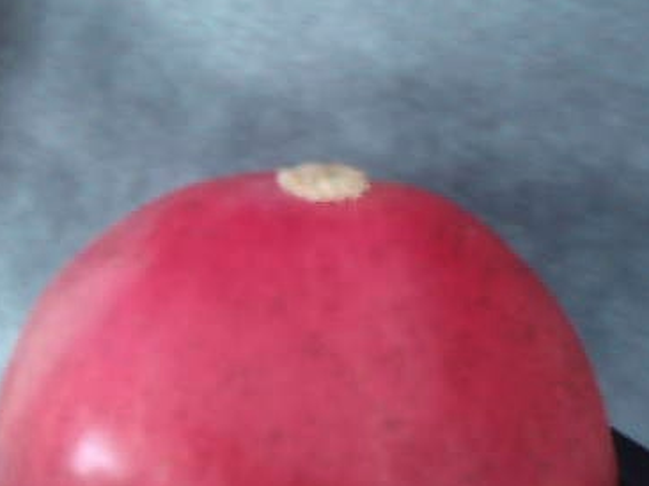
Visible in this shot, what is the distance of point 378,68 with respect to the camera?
13.6cm

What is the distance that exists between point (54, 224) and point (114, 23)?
39mm

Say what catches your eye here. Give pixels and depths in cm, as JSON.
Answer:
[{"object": "red-orange pomegranate", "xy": [300, 419], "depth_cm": 7.0}]

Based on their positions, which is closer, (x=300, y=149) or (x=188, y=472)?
(x=188, y=472)

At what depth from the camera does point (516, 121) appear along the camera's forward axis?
0.133m

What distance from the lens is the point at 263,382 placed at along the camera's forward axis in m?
0.072

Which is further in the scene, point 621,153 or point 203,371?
point 621,153

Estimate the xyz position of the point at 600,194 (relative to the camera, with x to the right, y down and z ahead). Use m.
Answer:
(0.045, -0.008, 0.132)

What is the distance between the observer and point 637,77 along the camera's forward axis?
0.423ft

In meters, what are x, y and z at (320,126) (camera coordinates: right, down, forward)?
(-0.001, -0.020, 0.139)

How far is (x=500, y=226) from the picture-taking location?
13.6 cm

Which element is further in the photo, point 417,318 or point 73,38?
point 73,38

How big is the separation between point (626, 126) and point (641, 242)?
0.019 meters

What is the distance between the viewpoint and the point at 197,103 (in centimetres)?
14.2

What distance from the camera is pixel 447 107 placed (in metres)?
0.135

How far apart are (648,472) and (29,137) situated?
0.117 meters

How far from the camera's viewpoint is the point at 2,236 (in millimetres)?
153
